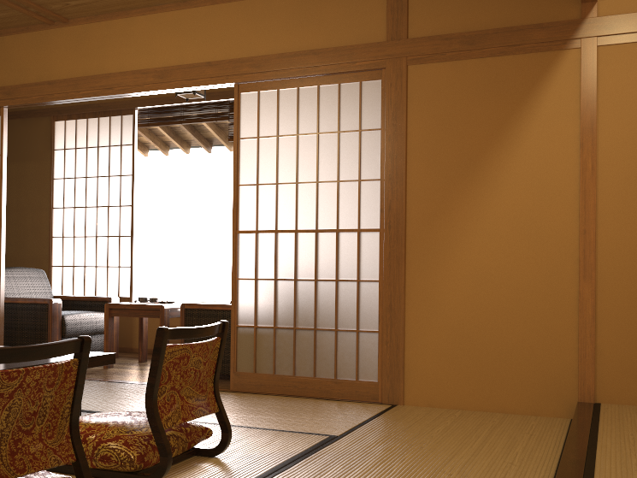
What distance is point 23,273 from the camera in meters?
6.32

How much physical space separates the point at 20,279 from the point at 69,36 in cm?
215

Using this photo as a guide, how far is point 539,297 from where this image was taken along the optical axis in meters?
4.08

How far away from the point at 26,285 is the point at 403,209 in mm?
3566

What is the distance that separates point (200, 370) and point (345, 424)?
44.7 inches

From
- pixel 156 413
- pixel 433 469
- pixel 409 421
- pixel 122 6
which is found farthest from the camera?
pixel 122 6

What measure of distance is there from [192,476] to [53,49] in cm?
372

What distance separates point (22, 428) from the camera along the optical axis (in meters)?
1.95

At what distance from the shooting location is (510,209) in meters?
4.16

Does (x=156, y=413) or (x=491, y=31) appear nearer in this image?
(x=156, y=413)

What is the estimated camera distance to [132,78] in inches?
199

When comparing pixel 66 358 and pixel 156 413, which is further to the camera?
pixel 66 358

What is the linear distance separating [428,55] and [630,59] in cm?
104

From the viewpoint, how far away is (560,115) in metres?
4.09

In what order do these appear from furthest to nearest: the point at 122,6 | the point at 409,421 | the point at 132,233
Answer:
the point at 132,233 > the point at 122,6 > the point at 409,421

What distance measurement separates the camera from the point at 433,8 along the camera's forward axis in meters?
4.37

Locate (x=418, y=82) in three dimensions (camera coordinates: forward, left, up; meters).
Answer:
(4.37, -0.57, 0.89)

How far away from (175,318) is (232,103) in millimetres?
2000

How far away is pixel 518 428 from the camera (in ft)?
12.1

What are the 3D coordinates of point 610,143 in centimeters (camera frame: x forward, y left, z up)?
(400, -150, 49)

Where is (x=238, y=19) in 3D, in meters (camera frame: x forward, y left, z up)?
(4.80, 0.50, 1.38)

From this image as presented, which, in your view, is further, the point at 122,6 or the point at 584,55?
the point at 122,6

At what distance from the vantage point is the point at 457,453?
3141 mm
